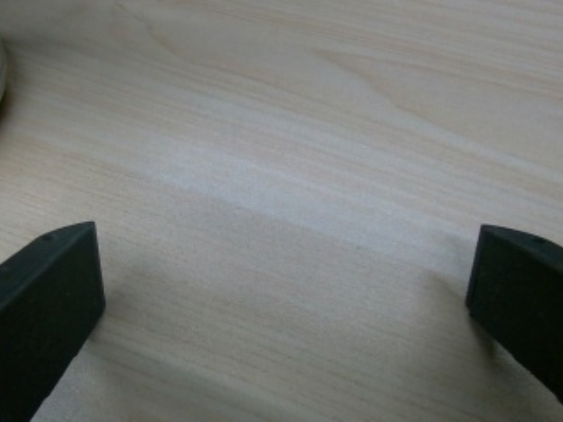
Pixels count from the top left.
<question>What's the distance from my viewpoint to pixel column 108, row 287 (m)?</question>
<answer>0.07 m</answer>
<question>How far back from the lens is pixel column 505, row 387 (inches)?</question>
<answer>3 in</answer>
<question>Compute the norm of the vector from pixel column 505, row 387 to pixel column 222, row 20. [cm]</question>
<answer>12 cm</answer>
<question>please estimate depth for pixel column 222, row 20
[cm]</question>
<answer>12 cm</answer>
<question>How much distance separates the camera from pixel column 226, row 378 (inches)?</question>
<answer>3 in</answer>
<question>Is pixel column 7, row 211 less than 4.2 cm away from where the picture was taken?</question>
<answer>no</answer>
